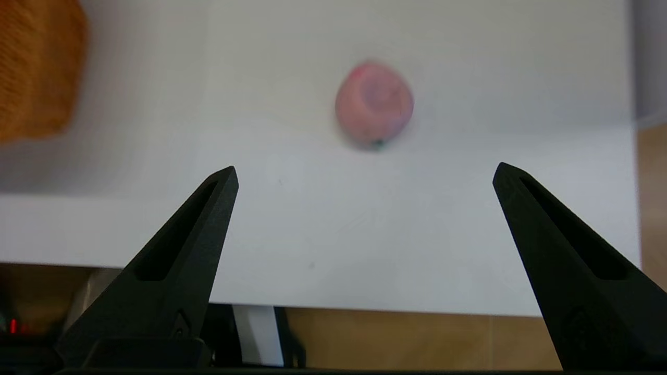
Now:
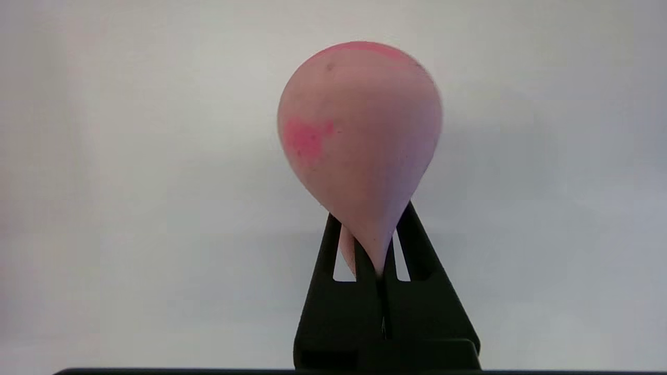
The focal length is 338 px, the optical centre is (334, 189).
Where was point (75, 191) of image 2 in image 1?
[164, 116]
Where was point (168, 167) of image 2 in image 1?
[229, 109]
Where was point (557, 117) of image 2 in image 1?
[470, 112]
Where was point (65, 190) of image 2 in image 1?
[158, 115]
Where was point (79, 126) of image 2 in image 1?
[180, 78]
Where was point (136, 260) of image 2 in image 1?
[191, 166]
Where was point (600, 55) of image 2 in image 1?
[492, 83]
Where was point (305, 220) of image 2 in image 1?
[310, 153]
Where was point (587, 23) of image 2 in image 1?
[483, 65]
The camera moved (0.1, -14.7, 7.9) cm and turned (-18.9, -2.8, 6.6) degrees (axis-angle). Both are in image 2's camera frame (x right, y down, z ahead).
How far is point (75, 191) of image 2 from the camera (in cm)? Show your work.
In image 1: (164, 116)
Lens distortion: small
Corrected for the turn = (164, 116) rotated by (18.9, 2.8, -6.6) degrees = (150, 12)
Shift in y = 12 - 191 = -179 px
Pixels from centre = 12 - 189 = -177 px
Depth = (focal length · move down - pixels from centre · move ahead) / shift = (338 · (-14.7) - (-177) · 7.9) / (-179) = (-4968.6 - (-1398.3)) / (-179) = -3570.3 / (-179) = 19.9 cm
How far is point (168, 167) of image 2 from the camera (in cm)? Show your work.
In image 1: (229, 109)
Lens distortion: small
Corrected for the turn = (229, 109) rotated by (18.9, 2.8, -6.6) degrees = (217, -7)
Shift in y = -7 - 167 = -174 px
Pixels from centre = -7 - 189 = -196 px
Depth = (focal length · move down - pixels from centre · move ahead) / shift = (338 · (-14.7) - (-196) · 7.9) / (-174) = (-4968.6 - (-1548.4)) / (-174) = -3420.2 / (-174) = 19.7 cm
